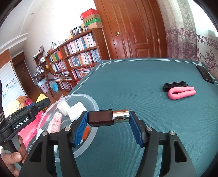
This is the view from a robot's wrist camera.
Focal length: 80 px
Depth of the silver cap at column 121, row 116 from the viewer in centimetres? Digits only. 10.8
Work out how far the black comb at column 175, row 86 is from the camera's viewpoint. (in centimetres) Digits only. 20.0
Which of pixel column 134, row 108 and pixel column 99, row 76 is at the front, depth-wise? pixel column 134, row 108
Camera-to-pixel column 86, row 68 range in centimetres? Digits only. 136.1
